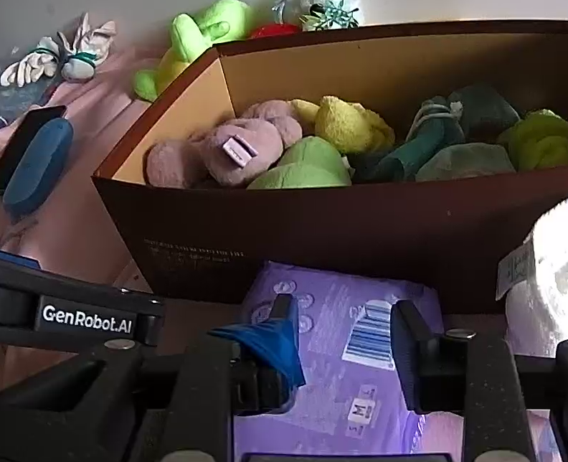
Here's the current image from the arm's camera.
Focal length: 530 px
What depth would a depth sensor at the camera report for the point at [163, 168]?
Approximately 368 mm.
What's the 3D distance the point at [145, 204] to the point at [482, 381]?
Just about 265 mm.
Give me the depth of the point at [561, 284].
Approximately 217 mm.
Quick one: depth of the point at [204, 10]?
Close to 682 mm.
